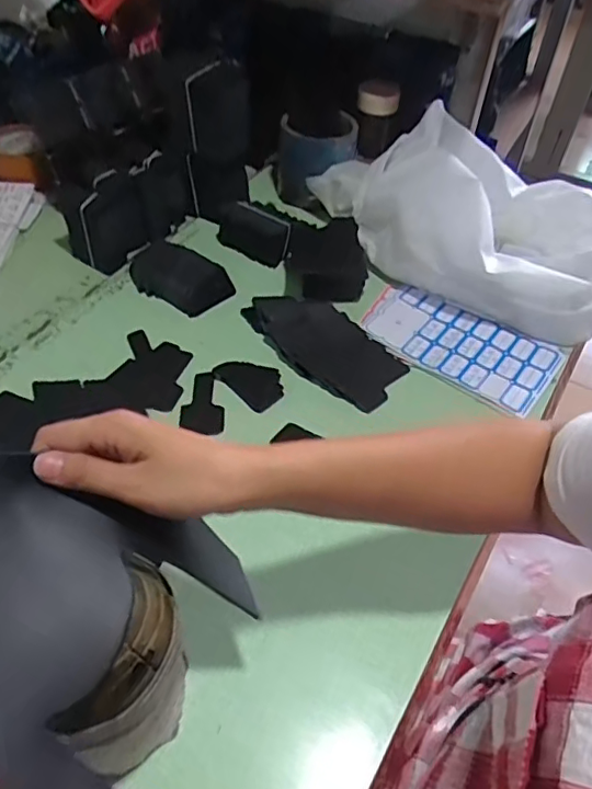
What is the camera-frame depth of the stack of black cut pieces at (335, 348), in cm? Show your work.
Edge pixels: (257, 296), (384, 402)
Actual size parallel to the image plane ≈ 18.6 cm
Size in the image = √((384 − 257)² + (402 − 296)²) = 165 px
Focal length ≈ 610 px
Depth = focal length × actual size ÷ size in the image = 610 × 18.6 ÷ 165 = 68.8 cm
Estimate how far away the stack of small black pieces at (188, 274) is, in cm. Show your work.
Edge pixels: (134, 255), (224, 301)
Actual size parallel to the image plane ≈ 12.3 cm
Size in the image = √((224 − 134)² + (301 − 255)²) = 101 px
Depth = focal length × actual size ÷ size in the image = 610 × 12.3 ÷ 101 = 74.3 cm
